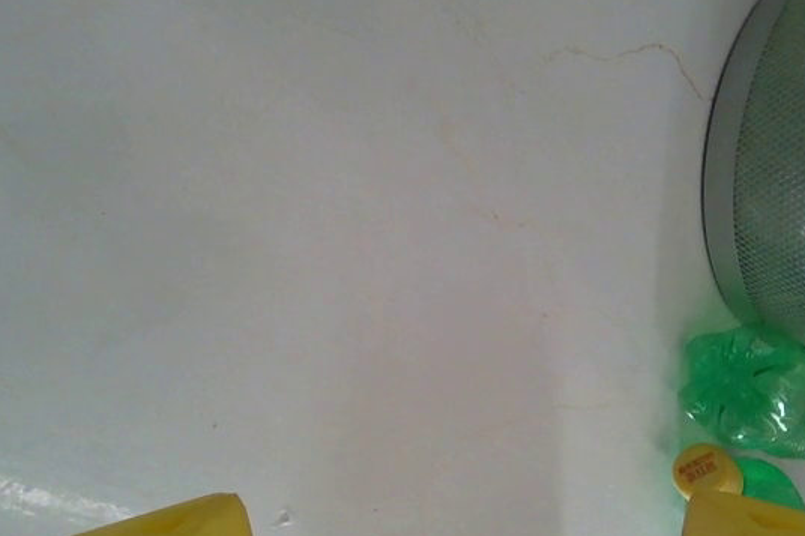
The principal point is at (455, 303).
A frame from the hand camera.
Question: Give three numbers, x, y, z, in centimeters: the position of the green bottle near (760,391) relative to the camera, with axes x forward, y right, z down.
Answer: (27.5, 14.3, 4.1)

